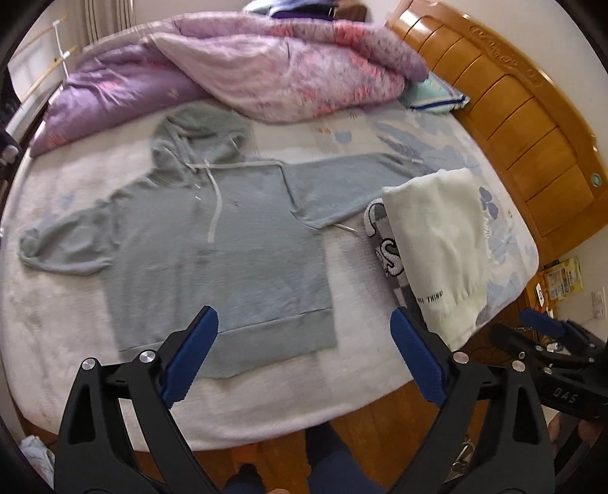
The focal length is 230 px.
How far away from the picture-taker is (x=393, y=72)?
767 mm

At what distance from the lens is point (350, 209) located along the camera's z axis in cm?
61.0

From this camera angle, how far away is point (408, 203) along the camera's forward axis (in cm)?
45.2

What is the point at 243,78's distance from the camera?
605 mm

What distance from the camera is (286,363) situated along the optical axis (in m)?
0.44

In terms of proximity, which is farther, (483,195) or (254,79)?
(483,195)

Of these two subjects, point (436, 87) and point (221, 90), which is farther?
point (436, 87)

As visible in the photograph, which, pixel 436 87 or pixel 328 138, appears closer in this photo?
pixel 328 138

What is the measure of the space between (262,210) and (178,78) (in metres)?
0.61

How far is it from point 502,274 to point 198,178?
1119mm

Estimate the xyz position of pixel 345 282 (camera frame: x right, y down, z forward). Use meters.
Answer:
(0.101, 0.088, 0.537)

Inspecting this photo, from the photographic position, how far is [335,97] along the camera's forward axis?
28.08 inches

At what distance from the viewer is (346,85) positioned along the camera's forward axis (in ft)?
2.30

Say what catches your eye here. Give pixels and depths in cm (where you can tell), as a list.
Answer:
- wooden headboard [524, 125]
- pale pillow [433, 95]: 89.6 cm
- folded cream sweater [444, 243]
- grey-blue hoodie [213, 243]: 50.1 cm

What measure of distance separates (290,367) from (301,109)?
76.1 cm

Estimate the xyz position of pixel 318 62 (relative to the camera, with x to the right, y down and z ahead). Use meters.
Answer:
(0.057, -0.645, 0.643)

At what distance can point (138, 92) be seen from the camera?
21.39 inches

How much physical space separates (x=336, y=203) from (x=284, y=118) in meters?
0.36
